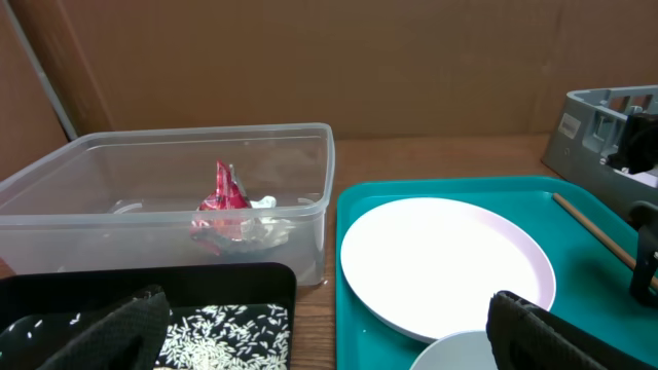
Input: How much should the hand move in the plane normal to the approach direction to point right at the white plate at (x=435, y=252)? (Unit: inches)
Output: Right: 4.2 in, then down: 5.4 in
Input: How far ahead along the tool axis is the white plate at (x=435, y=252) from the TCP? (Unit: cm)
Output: 20.4 cm
